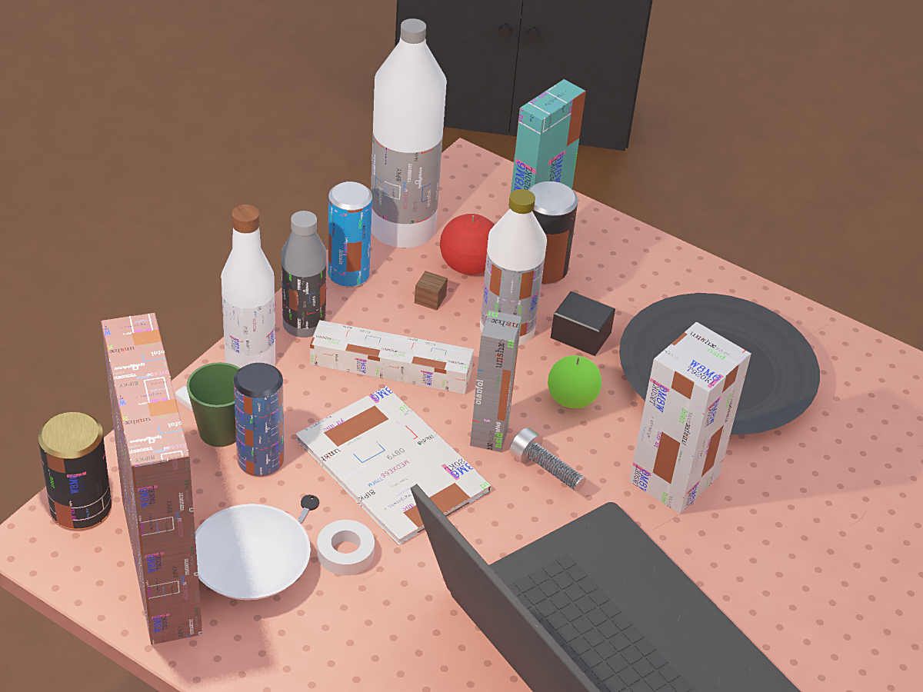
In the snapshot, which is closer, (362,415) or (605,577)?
(605,577)

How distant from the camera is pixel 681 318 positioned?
208.6cm

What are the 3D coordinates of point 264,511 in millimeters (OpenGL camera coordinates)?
(-213, -179, -1794)

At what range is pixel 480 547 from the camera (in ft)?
5.950

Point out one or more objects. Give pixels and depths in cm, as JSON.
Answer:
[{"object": "bottle", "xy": [407, 141], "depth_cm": 204.6}]

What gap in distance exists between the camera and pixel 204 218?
347.7 centimetres

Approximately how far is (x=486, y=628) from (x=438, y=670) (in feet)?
0.212

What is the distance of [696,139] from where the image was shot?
149.17 inches

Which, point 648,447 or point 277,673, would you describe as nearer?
point 277,673

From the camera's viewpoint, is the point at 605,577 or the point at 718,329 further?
the point at 718,329

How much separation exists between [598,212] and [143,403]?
0.868 m

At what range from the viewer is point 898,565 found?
6.017 ft

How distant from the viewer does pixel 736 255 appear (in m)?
3.503

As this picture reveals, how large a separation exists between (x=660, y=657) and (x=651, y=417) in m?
0.263

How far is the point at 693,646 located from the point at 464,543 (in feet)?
1.046

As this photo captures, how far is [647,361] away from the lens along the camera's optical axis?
6.652 ft

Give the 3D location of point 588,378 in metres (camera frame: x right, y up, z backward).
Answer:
(0.148, -0.038, -1.938)

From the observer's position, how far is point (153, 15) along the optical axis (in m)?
4.007
